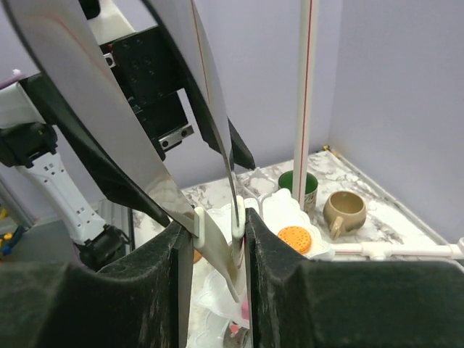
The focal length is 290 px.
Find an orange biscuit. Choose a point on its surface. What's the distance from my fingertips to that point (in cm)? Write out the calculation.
Where the fingertips would meet: at (223, 213), depth ≈ 14.9 cm
Orange biscuit: at (295, 235), depth ≈ 40.4 cm
Forward = object depth − fingertip depth = 40.4 − 14.9 = 25.5 cm
Right of the fingertips ≈ 9.3 cm
Down from the fingertips ≈ 6.6 cm
Distance = √(forward² + right² + down²) = √(25.5² + 9.3² + 6.6²) = 27.9 cm
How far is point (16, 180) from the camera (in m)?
0.79
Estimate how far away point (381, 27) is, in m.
0.71
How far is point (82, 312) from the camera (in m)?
0.04
